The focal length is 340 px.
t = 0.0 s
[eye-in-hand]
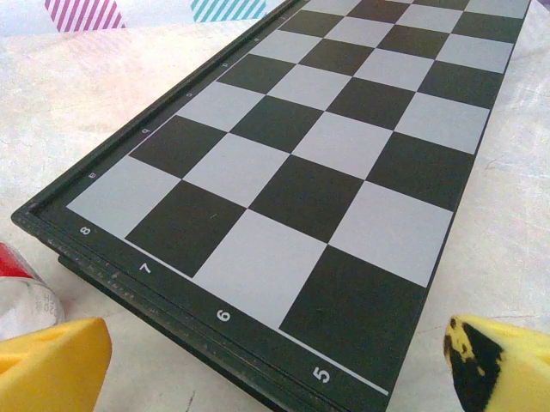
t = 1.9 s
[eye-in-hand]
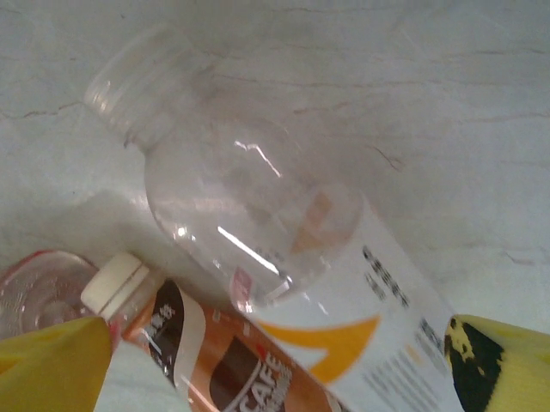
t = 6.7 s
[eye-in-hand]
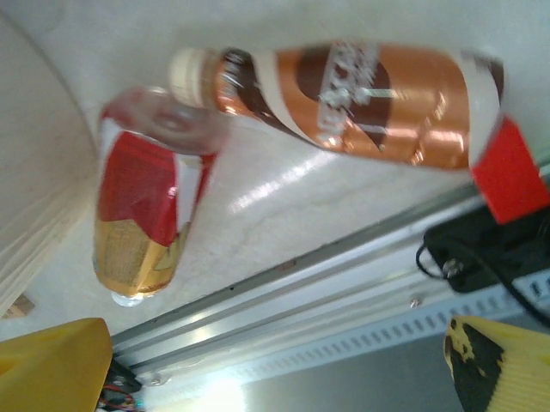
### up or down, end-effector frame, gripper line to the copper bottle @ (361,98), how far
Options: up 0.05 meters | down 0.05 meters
up 0.05 meters

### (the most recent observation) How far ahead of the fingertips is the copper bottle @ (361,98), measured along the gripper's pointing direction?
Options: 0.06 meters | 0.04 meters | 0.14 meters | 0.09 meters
0.09 meters

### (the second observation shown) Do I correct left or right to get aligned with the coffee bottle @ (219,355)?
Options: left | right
left

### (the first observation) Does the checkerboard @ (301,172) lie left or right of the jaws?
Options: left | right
right

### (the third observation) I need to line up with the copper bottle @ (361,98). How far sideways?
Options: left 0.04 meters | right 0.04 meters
right 0.04 meters

